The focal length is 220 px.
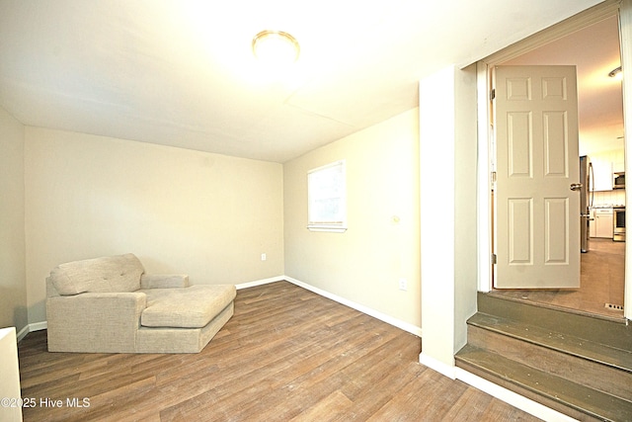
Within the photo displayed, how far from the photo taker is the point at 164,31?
4.10 feet

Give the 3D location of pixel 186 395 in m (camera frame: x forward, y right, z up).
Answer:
(1.49, -0.89, -1.26)

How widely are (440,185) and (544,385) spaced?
54.1 inches

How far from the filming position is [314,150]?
11.7 feet

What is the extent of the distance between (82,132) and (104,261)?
5.28ft

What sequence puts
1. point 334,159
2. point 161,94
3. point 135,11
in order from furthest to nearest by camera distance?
point 334,159 → point 161,94 → point 135,11

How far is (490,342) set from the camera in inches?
64.7

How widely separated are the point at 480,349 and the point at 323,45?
2.45m

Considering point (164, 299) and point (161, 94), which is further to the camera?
point (164, 299)

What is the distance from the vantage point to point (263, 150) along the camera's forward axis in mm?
3506

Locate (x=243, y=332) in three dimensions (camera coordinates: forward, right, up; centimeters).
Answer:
(232, -77, -129)

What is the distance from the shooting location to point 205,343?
6.84ft

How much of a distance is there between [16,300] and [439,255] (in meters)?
4.02

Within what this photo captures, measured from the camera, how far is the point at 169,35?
4.19 feet

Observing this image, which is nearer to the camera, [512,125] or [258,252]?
[512,125]

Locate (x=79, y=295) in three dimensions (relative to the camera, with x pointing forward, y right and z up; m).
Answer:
(1.97, -2.13, -0.76)

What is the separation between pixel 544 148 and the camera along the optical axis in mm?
1945

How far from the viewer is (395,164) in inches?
96.3

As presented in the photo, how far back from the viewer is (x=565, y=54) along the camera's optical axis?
6.77 ft

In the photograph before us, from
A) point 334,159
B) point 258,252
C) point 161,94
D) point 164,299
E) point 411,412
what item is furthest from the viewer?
point 258,252

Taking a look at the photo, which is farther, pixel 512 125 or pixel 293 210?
pixel 293 210

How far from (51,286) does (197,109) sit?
6.96 feet

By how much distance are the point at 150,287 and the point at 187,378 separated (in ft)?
4.77
